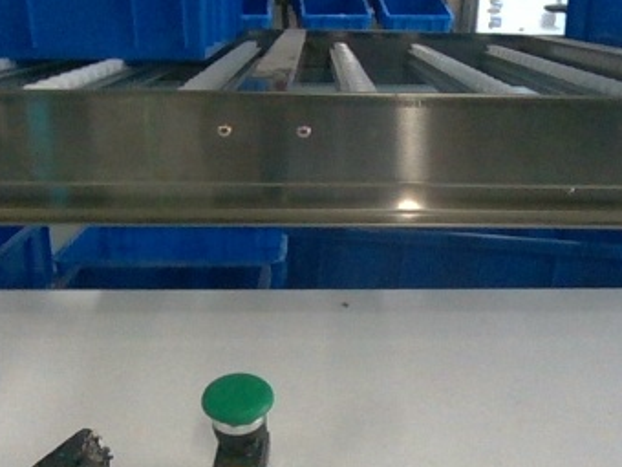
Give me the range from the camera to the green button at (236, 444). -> 15.0 inches
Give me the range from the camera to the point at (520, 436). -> 18.1 inches
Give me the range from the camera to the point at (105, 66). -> 36.9 inches
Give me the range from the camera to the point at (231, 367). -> 20.6 inches
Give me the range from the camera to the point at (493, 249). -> 34.8 inches
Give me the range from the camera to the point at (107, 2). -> 38.7 inches
